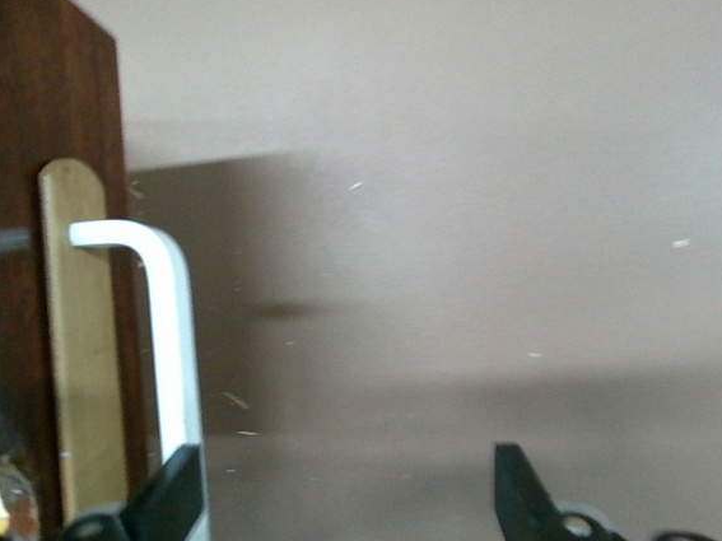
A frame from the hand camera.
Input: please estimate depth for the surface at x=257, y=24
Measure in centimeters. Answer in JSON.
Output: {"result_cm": 29.9}
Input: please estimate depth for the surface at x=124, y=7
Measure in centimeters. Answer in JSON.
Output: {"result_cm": 30.9}
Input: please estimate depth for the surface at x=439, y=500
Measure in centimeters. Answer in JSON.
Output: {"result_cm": 28.4}
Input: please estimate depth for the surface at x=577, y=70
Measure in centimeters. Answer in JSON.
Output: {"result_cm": 27.6}
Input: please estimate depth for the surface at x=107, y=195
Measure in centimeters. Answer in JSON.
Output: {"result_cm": 19.0}
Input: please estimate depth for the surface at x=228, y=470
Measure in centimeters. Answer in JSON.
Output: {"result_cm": 29.9}
